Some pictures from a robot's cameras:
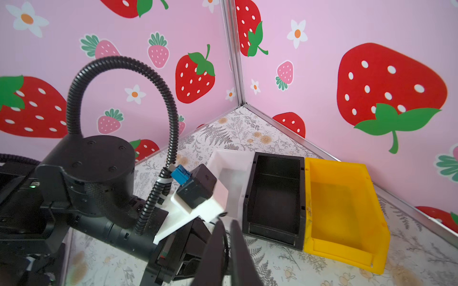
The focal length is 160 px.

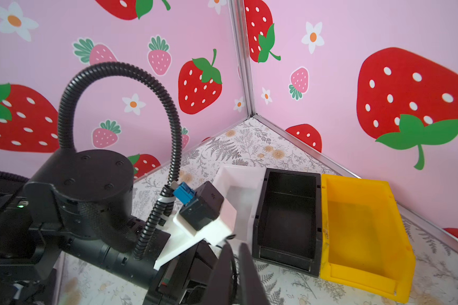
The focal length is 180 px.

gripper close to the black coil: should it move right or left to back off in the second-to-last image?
Right.
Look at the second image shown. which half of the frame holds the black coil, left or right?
Left.
